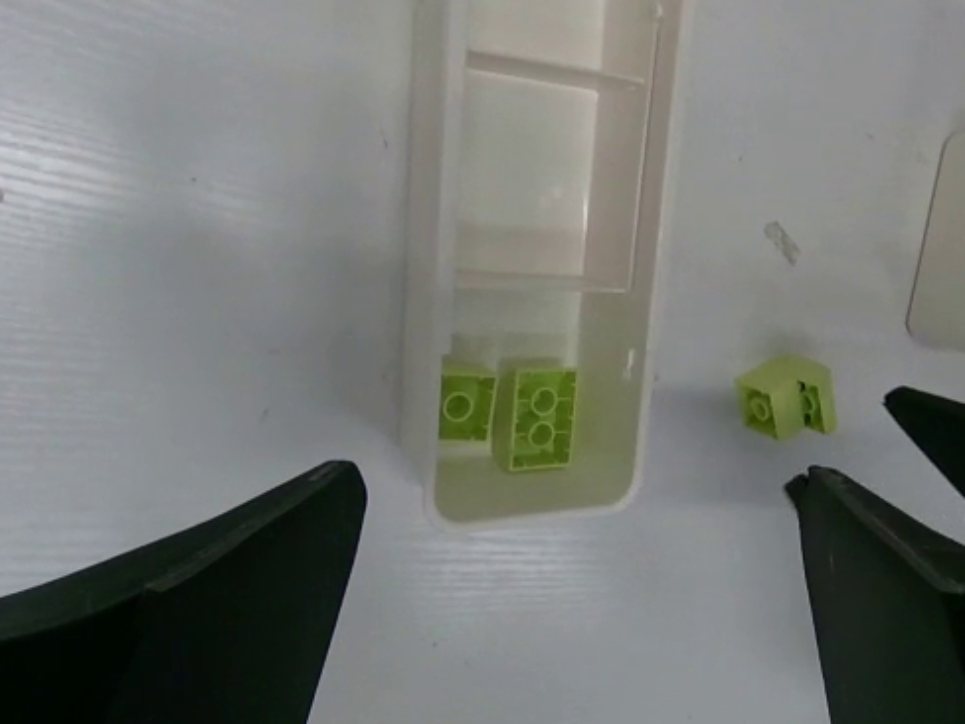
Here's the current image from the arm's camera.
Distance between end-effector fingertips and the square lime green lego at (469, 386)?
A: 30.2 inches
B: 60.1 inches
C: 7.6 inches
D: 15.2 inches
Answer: C
